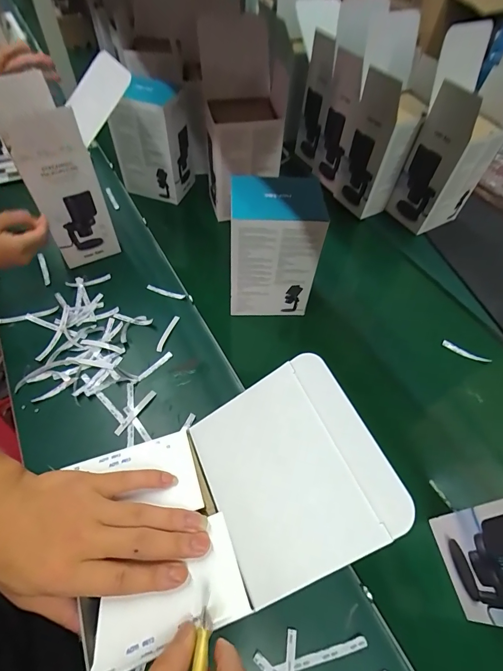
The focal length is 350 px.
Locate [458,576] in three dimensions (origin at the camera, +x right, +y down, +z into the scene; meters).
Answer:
(0.266, 0.310, 0.449)

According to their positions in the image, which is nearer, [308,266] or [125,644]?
[125,644]

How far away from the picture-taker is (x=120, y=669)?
228 millimetres

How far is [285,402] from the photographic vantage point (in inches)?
11.57

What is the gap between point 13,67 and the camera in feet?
1.92

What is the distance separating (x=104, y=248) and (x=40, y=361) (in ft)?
0.90

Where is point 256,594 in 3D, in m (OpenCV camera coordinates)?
(0.003, 0.186, 0.251)

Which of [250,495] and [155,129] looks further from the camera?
[155,129]

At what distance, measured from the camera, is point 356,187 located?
0.85 m

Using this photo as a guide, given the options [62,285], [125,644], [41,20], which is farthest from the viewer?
[41,20]

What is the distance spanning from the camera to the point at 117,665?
23.0 centimetres

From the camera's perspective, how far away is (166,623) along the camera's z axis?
0.795 ft

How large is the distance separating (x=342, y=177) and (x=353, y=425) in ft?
2.63

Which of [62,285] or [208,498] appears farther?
[62,285]

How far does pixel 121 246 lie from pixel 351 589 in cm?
74.8

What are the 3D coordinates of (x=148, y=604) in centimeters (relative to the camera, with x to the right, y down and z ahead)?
(-7.3, 19.1, 24.8)

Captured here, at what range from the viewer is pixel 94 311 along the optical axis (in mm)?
678

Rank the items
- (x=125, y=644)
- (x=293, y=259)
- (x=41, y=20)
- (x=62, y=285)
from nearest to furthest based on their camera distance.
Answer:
1. (x=125, y=644)
2. (x=293, y=259)
3. (x=62, y=285)
4. (x=41, y=20)

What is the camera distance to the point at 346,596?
1.410ft

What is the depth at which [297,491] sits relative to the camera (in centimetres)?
26.4

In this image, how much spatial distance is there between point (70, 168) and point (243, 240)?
32.5 centimetres

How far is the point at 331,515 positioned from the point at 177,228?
818 mm

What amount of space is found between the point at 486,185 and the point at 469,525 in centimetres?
116.9
